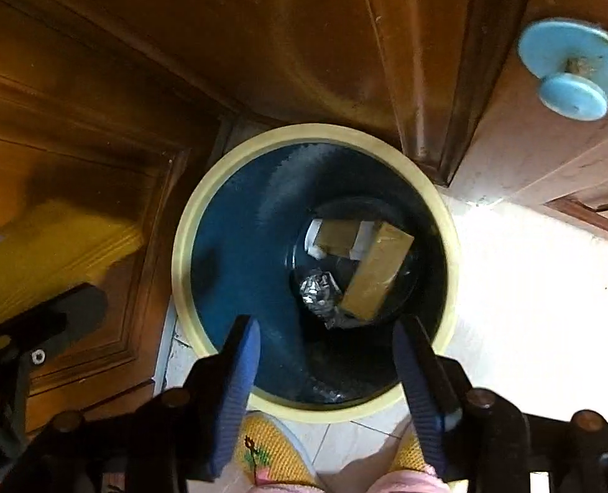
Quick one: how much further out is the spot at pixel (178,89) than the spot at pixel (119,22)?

0.189 meters

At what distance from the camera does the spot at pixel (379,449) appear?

0.512 meters

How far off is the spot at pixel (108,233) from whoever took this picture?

0.381 meters

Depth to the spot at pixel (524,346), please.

0.448 meters

